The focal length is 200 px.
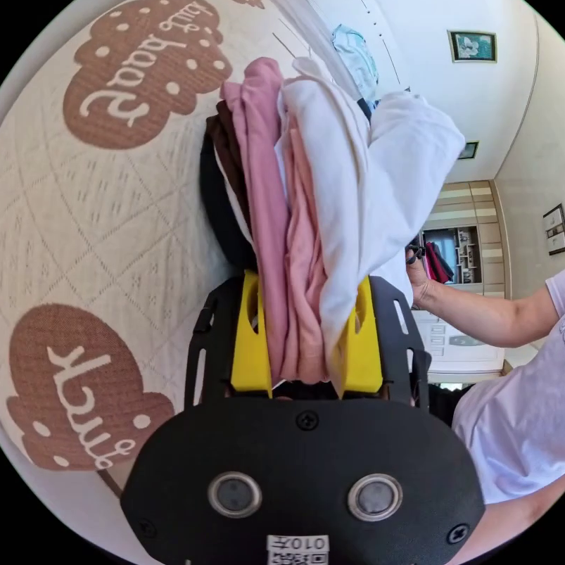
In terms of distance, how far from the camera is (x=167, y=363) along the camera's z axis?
0.14 meters

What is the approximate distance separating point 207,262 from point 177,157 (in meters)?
0.10

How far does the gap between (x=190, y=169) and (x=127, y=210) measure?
6.8 centimetres

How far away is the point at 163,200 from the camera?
5.08 inches

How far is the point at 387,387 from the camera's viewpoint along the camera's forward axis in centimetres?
5.9

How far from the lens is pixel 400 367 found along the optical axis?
0.06 metres

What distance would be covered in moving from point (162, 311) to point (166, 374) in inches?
2.03

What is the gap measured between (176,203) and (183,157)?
0.04 metres

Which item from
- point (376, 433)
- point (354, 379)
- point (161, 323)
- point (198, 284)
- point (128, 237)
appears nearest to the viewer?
point (376, 433)

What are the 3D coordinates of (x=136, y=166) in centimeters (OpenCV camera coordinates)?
(-11.1, -8.2, 10.7)

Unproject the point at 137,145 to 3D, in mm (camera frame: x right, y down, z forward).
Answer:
(-114, -100, 104)

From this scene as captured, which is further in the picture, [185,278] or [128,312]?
[185,278]

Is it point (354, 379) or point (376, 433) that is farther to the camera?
point (354, 379)

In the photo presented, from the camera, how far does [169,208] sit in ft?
0.44

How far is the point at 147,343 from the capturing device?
122 mm

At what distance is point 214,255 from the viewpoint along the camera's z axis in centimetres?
17.5

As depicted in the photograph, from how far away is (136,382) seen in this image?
0.11 metres
